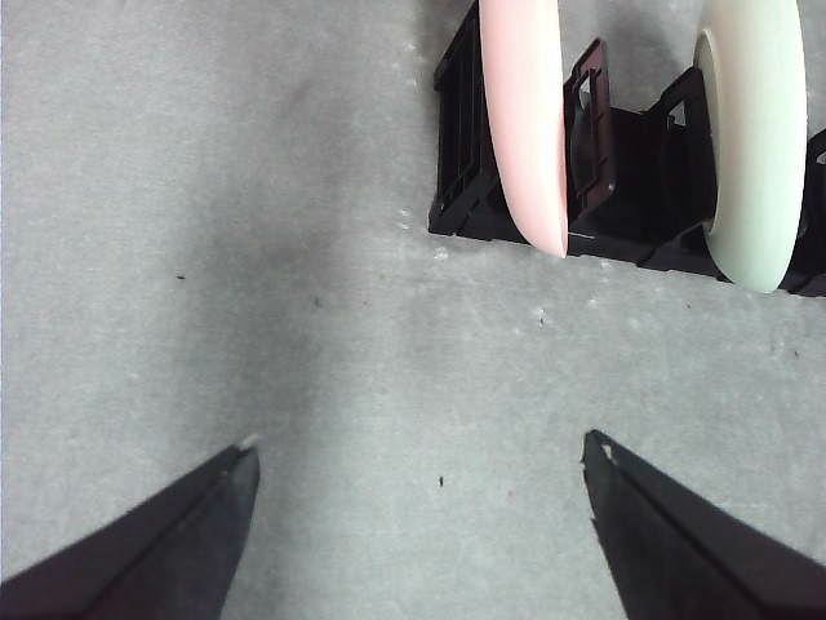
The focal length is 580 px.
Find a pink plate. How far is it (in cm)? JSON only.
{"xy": [523, 122], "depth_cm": 25.5}
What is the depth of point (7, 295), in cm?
28.6
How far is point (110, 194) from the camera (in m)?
0.314
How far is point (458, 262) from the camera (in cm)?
37.1
